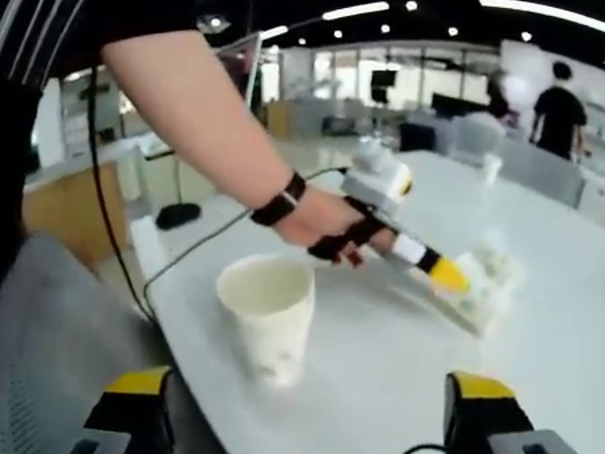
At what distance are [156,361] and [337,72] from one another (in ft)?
19.414

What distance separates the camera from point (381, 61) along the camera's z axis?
4.848 meters

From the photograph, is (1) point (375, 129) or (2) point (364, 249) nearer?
(2) point (364, 249)

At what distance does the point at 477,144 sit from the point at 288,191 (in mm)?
2301

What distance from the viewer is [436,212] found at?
57.8cm

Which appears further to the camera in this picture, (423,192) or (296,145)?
(296,145)

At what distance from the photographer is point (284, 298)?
0.763ft

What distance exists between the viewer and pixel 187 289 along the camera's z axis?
0.355 m

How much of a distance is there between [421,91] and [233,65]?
5394 millimetres

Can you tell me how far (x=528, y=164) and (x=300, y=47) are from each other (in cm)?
543.9

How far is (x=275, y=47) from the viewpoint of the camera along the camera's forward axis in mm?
4986

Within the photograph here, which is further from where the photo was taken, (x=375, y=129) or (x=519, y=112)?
(x=375, y=129)

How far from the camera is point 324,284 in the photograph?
365mm

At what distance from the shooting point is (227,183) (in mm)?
265

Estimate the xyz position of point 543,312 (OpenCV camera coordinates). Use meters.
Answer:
(0.348, 0.114, 0.284)

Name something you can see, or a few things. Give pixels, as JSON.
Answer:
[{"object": "upright cup", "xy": [267, 313]}]

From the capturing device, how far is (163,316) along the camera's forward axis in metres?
0.308

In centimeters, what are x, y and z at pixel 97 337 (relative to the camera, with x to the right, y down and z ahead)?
(-21.0, 10.7, 21.6)
